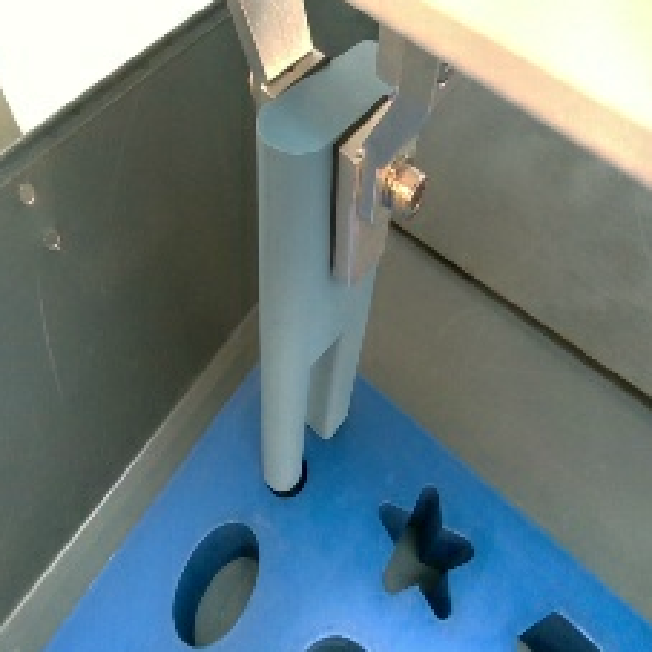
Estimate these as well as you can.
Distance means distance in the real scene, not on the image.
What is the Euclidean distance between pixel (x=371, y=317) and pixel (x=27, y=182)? Around 8.9 inches.
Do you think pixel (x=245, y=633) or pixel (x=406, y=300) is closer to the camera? Pixel (x=245, y=633) is closer.
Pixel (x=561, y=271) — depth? Close to 12.7 inches.
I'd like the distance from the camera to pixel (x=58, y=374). Looks like 8.8 inches.
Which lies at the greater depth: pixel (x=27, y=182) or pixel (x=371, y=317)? Pixel (x=371, y=317) is further away.
